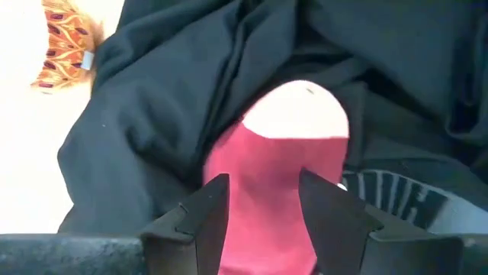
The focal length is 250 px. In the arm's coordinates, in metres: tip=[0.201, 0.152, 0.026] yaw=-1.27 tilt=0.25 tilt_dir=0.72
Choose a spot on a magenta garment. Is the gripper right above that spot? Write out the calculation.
Magenta garment: at (266, 199)
Going straight down, the gripper lands at: (269, 177)
Gap right in the picture ≈ -0.001 m
Gap up in the picture ≈ -0.011 m
Picture right, in the arm's axes = (cos(yaw), sin(yaw)) = (cos(-1.27), sin(-1.27)) = (0.296, -0.955)
Picture up, in the arm's axes = (-sin(yaw), cos(yaw)) = (0.955, 0.296)
Move = gap right × picture right + gap up × picture up = -0.001 × (0.296, -0.955) + (-0.011) × (0.955, 0.296) = (-0.011, -0.002) m
New position = tip + move = (0.201, 0.152) + (-0.011, -0.002) = (0.190, 0.150) m
Length of the move = √((-0.011)² + (-0.002)²) = 0.011 m
Lined up (within 0.02 m)? 0.011 < 0.02, so yes
